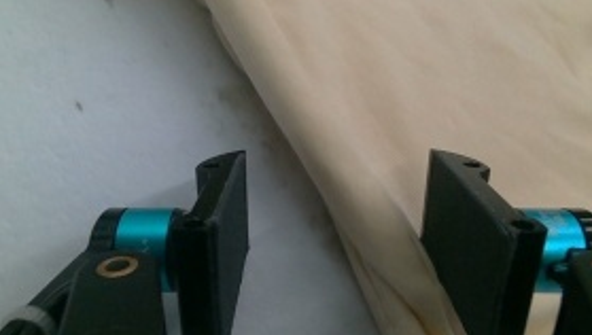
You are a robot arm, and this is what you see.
point <100, 259> range from camera: 71 millimeters
more distant: point <35, 117> or point <312, 62>: point <312, 62>
viewer distance to point <559, 121>: 176 millimeters
